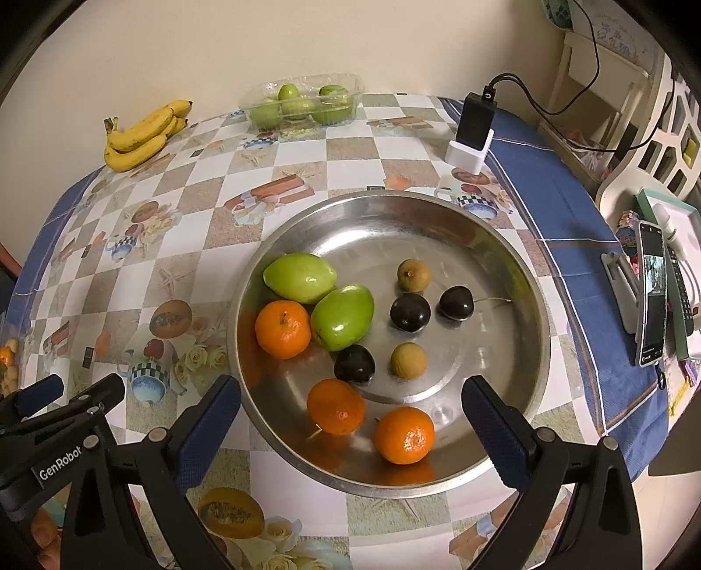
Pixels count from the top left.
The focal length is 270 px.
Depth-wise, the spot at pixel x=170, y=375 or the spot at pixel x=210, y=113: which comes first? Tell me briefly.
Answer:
The spot at pixel x=170, y=375 is closer to the camera.
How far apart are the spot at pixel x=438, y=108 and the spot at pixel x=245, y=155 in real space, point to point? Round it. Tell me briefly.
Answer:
roughly 14 in
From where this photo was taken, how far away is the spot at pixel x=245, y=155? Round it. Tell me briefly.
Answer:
13 in from the camera.
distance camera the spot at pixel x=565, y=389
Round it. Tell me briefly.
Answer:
The spot at pixel x=565, y=389 sits about 7 in away.
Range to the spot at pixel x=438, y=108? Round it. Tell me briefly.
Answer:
I'd estimate 15 in.
